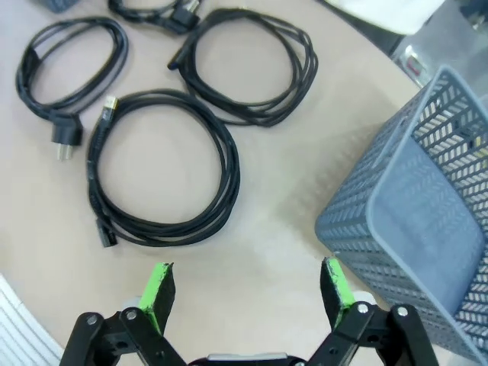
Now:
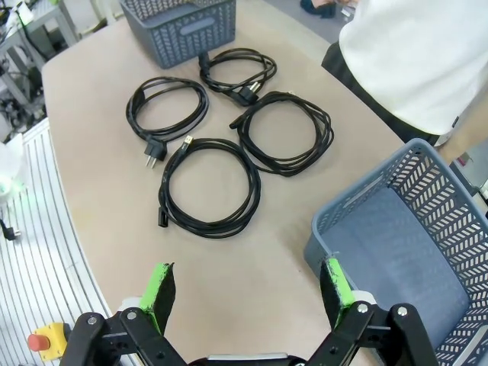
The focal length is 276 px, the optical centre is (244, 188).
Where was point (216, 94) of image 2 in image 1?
[137, 27]
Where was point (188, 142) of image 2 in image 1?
[111, 106]
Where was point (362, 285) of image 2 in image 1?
[389, 251]
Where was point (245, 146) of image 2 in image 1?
[198, 93]
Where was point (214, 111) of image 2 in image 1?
[138, 50]
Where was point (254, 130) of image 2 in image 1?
[204, 65]
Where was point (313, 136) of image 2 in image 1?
[287, 65]
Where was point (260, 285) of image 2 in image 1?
[272, 290]
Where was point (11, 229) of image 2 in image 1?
out of view
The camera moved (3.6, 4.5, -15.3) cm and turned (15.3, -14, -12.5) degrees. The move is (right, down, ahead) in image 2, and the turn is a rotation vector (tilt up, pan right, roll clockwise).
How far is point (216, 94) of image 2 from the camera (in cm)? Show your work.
Match in image 1: (137, 27)
Lens distortion: too large to triangulate
Depth ≈ 53.6 cm
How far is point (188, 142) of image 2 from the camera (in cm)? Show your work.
Match in image 1: (111, 106)
Lens distortion: too large to triangulate
Depth ≈ 45.3 cm
